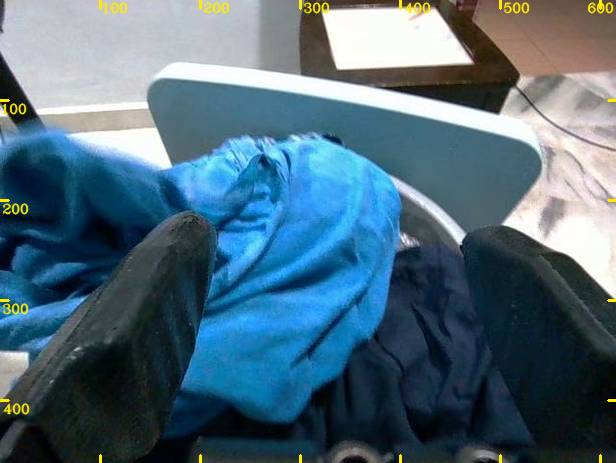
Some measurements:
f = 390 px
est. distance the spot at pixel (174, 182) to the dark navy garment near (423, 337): 18.7 cm
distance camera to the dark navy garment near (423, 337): 26.2 cm
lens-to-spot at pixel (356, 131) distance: 35.5 cm
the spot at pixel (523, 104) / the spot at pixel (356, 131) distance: 131.7 cm
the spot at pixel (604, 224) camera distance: 107.7 cm
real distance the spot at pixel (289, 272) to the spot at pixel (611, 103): 168.5 cm
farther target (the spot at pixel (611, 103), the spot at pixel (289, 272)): the spot at pixel (611, 103)
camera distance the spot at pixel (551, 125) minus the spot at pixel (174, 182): 113.1 cm
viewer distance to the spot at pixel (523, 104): 139.4 cm
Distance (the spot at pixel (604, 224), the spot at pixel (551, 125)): 42.7 cm
